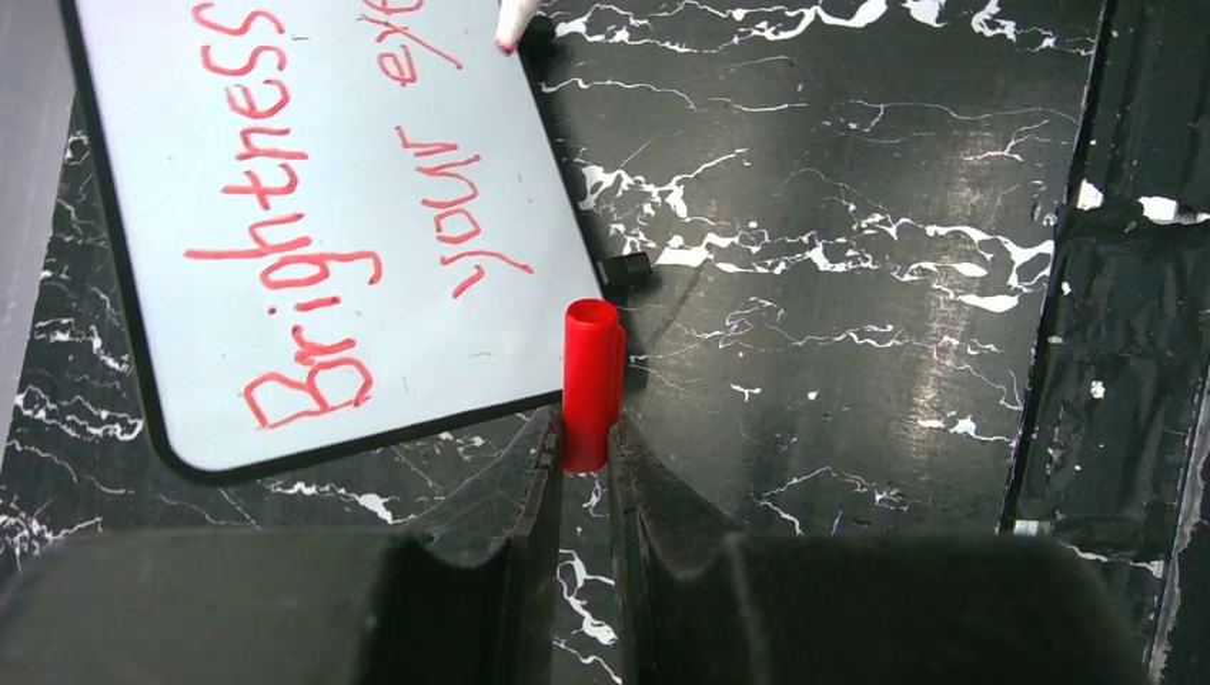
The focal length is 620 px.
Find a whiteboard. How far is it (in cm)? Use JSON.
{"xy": [358, 257], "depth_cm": 25.9}
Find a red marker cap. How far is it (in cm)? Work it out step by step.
Location: (594, 338)
Opposite edges: (564, 385), (620, 387)
Apparent span = √((620 - 564)² + (387 - 385)²) = 56 px
Actual span ≈ 1.2 cm
Depth = focal length × actual span / apparent span = 620 × 1.2 / 56 = 13.3 cm
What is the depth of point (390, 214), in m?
0.274
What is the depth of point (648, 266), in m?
0.331
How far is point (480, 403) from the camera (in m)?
0.269
